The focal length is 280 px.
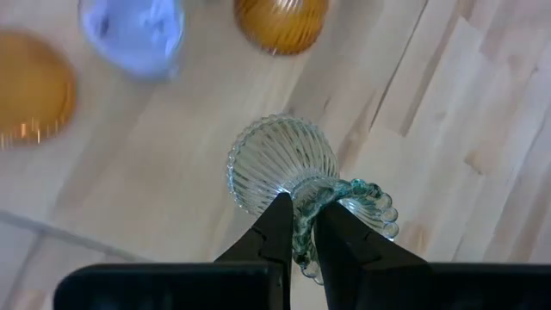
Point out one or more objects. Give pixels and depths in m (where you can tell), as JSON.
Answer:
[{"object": "lilac holder", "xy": [133, 35], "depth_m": 0.153}, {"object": "clear ribbed holder", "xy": [284, 164]}]

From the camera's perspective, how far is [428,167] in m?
0.313

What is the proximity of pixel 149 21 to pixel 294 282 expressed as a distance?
0.251 meters

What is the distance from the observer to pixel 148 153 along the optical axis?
0.191 m

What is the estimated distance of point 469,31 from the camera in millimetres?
317

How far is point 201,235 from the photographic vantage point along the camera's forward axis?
20.5cm

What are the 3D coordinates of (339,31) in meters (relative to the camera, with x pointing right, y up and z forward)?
(0.061, 0.124, 0.272)

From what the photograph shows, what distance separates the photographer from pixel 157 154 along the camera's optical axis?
19.2 cm

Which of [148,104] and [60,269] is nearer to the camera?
[148,104]

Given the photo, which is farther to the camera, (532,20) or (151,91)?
(532,20)

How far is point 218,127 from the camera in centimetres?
20.2

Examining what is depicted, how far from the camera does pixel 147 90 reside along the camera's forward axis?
0.188 m

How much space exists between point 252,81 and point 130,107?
0.282ft

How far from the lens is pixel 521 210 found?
36.0 centimetres

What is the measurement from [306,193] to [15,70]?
0.163 metres

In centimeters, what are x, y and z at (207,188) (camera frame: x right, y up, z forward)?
(-5.1, -2.2, 20.4)

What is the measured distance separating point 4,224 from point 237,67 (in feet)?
0.691

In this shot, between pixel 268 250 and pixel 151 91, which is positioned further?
pixel 151 91
